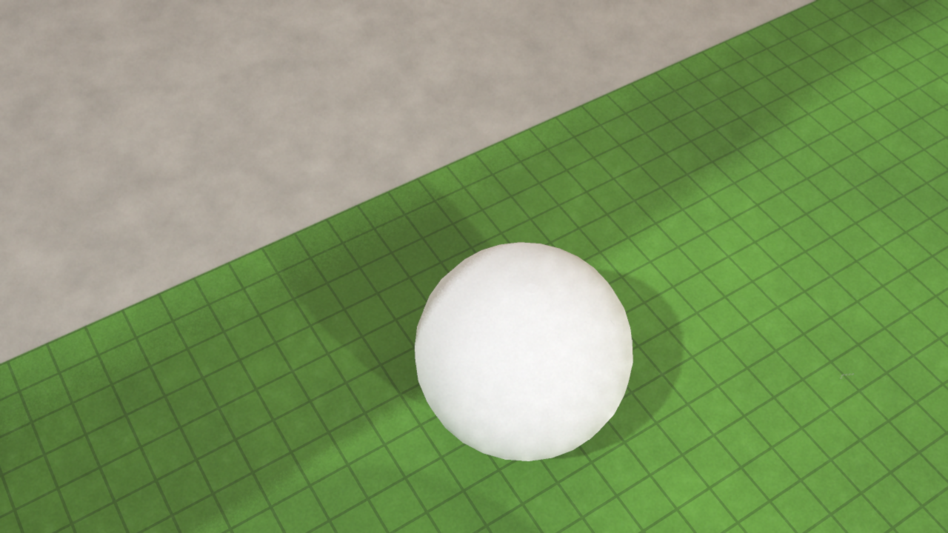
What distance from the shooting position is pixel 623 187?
270 millimetres

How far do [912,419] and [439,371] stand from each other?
119 millimetres

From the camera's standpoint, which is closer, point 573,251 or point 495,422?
point 495,422

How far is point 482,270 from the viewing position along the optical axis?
0.20 metres

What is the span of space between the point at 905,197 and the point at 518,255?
0.448 ft

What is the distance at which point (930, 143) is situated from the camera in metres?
0.28

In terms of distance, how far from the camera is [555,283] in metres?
0.19

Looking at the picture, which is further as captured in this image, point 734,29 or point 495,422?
point 734,29

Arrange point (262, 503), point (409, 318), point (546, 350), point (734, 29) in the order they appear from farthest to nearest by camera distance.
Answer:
point (734, 29)
point (409, 318)
point (262, 503)
point (546, 350)

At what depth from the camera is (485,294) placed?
190 mm

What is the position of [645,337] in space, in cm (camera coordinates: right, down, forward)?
(4.3, 1.8, 24.0)

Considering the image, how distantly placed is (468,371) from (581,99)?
1131mm

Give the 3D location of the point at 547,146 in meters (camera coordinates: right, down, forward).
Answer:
(0.022, -0.035, 0.278)

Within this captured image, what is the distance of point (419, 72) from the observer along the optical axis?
1306 mm

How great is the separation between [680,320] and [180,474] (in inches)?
5.02

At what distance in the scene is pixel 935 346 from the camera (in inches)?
9.46

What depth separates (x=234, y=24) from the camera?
1.35 metres
